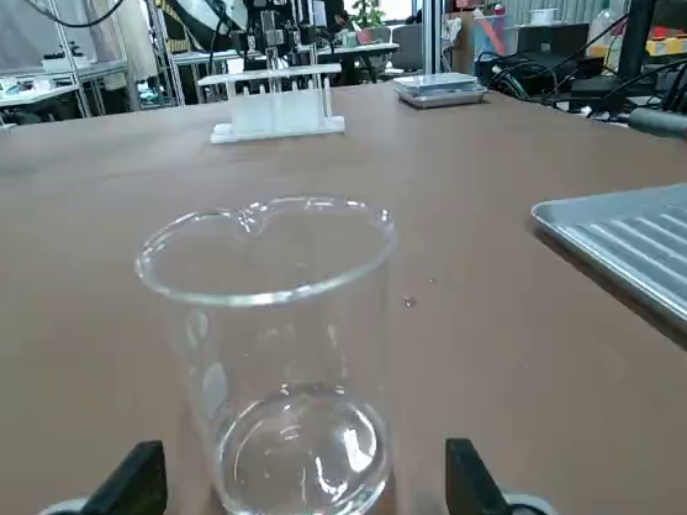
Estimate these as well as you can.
**Question:** Which one is closer to the lens, the surface at (281, 255) or the surface at (543, 24), in this image?
**Answer:** surface at (281, 255)

**Question:** How far does the surface at (554, 398) lie from the point of view of this shot, in mm? Number only.
**Answer:** 209

**Question:** What's the z-distance of the surface at (669, 367) from the camera, in mm? Number only.
**Answer:** 220

